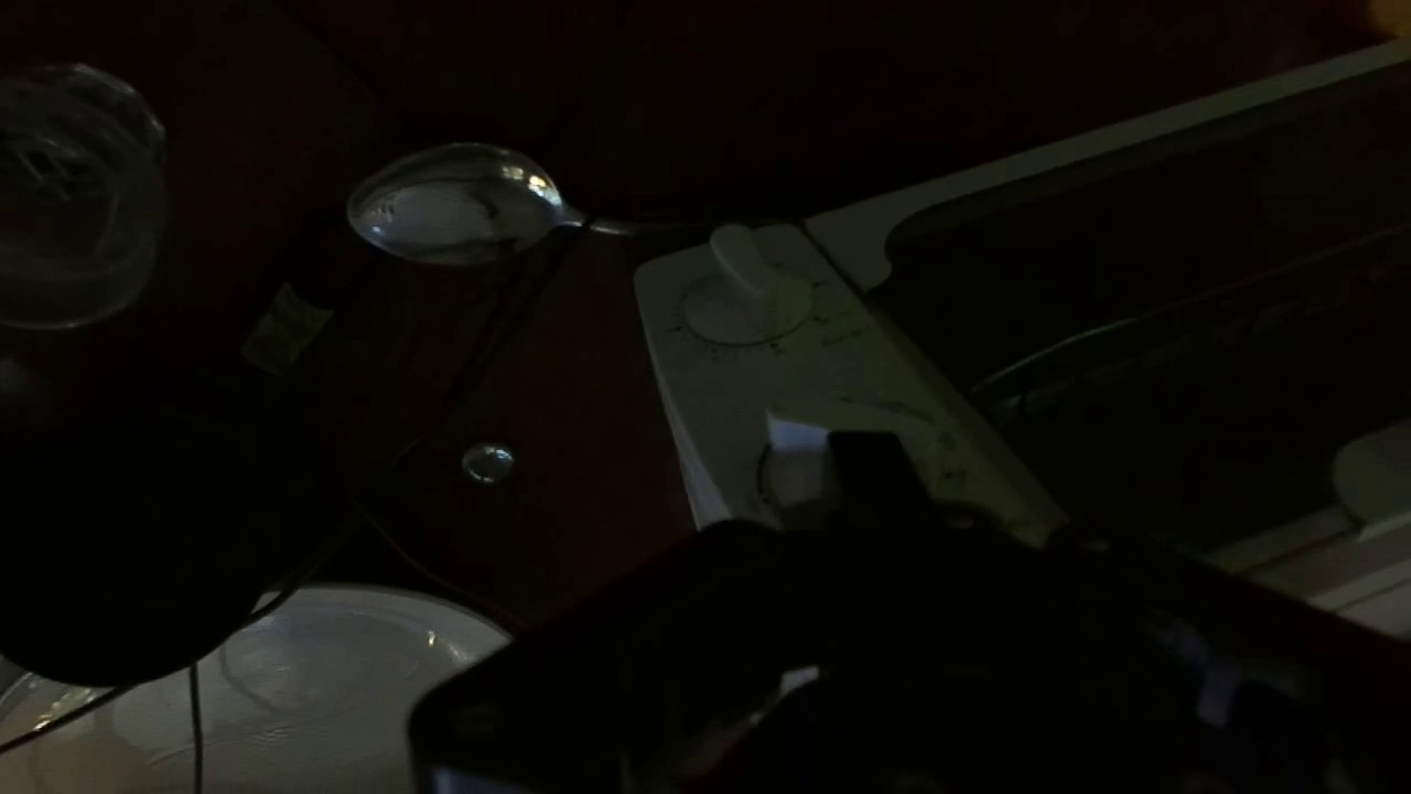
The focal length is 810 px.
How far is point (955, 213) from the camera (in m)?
0.275
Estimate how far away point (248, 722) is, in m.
0.360
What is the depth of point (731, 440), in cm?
20.5
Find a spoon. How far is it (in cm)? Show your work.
Pixel: (463, 202)
Endpoints: (356, 231), (552, 182)
Apparent size = sqrt((552 - 356)^2 + (231 - 182)^2) = 202 px
Real size ≈ 6.0 cm
Distance = focal length * real size / apparent size = 810 * 6.0 / 202 = 24.1 cm
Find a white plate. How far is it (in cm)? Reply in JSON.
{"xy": [315, 679], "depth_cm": 36.2}
